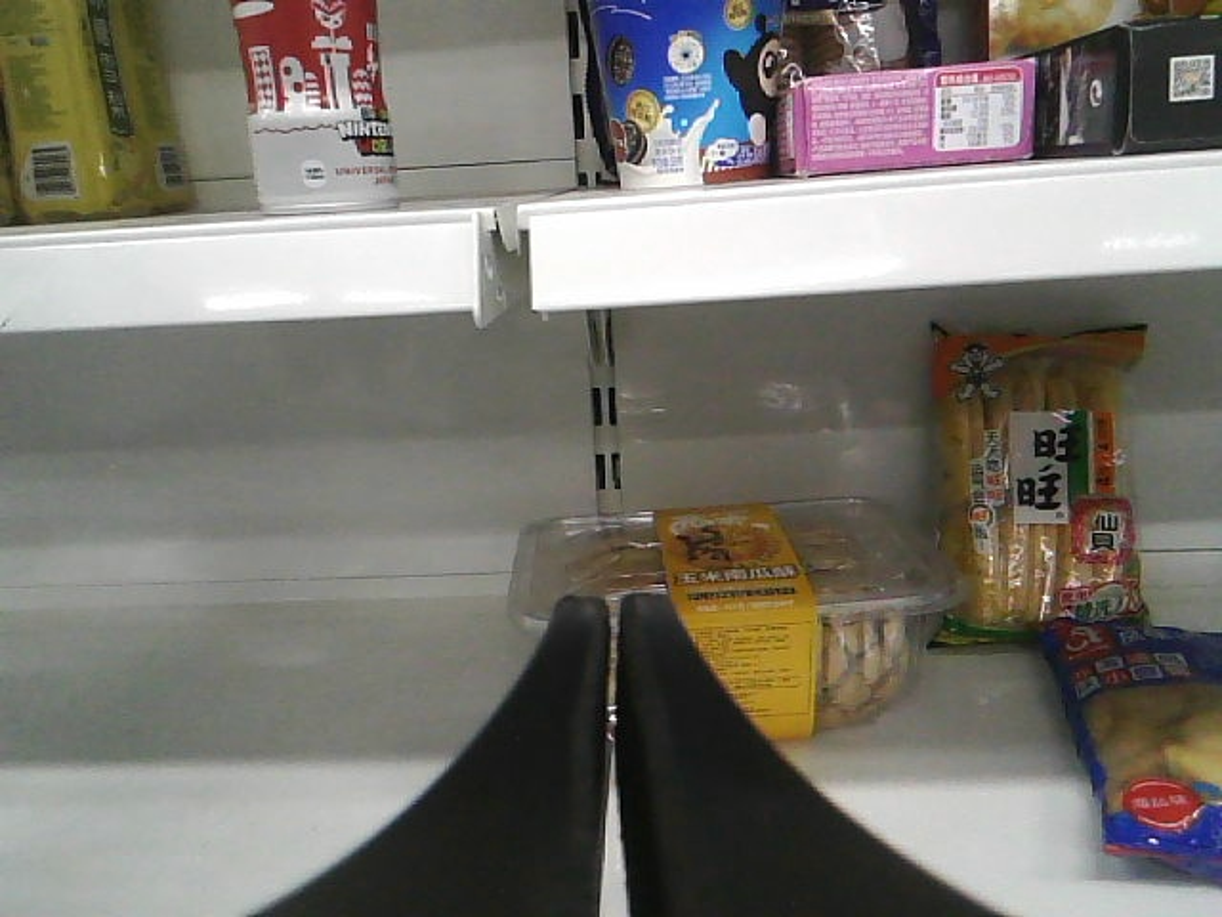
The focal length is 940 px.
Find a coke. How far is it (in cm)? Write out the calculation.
Location: (316, 98)
Edges: (251, 111), (382, 95)
Size in pixels = sqrt((382 - 251)^2 + (111 - 95)^2) = 132 px
True size: about 4.7 cm
Distance from the camera = focal length * true size / size in pixels = 940 * 4.7 / 132 = 33.5 cm
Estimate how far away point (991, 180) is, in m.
0.262
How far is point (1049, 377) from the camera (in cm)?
59.4
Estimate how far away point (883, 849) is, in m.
0.067
